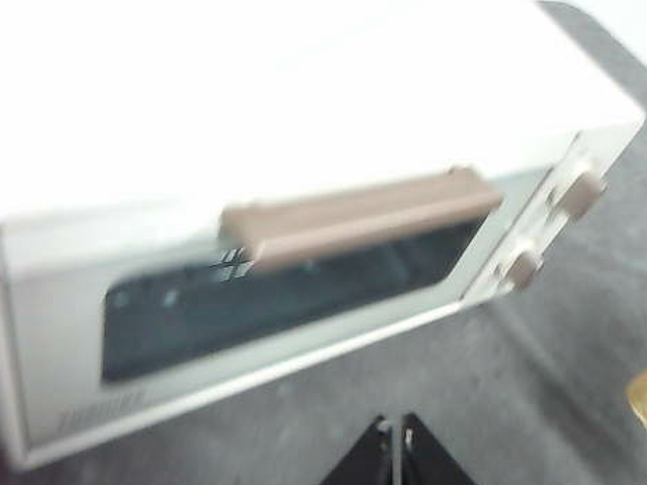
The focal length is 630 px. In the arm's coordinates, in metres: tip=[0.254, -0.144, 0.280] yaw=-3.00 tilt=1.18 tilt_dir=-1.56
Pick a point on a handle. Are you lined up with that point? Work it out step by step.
Handle: pixel (359, 215)
Spot straight below the gripper: below the picture
Error right in the picture ≈ 0.000 m
Error up in the picture ≈ 0.134 m
Picture right, in the arm's axes = (cos(yaw), sin(yaw)) = (cos(-3.00), sin(-3.00)) = (-0.990, -0.141)
Picture up, in the arm's axes = (-sin(yaw), cos(yaw)) = (0.141, -0.990)
Move = error right * picture right + error up * picture up = 0.000 * (-0.990, -0.141) + 0.134 * (0.141, -0.990) = (0.019, -0.133) m
New position = tip + move = (0.254, -0.144) + (0.019, -0.133) = (0.273, -0.277) m
Length of the move = sqrt(0.019^2 + (-0.133)^2) = 0.134 m
Lined up (within 0.02 m)? 0.134 >= 0.02, so no
